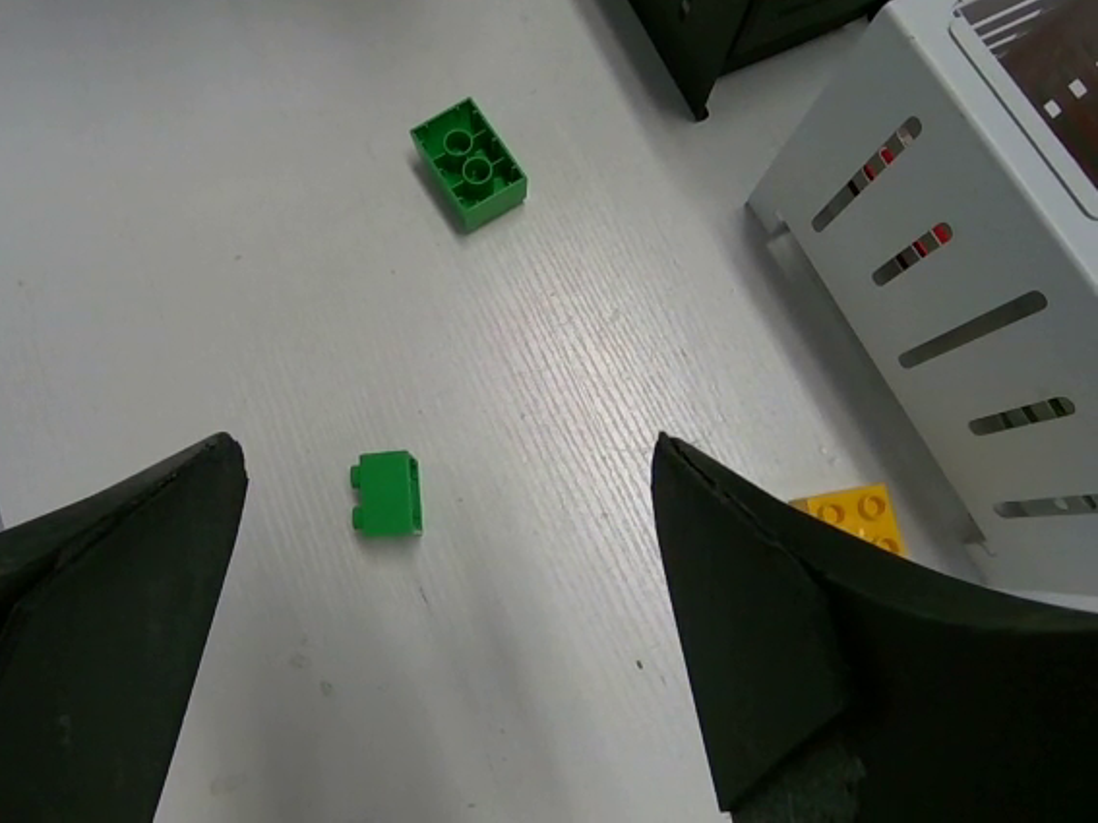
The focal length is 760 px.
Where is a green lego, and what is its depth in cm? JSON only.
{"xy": [481, 179], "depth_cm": 34.1}
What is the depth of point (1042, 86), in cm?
28.1
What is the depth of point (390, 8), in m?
0.374
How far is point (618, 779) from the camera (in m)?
0.291
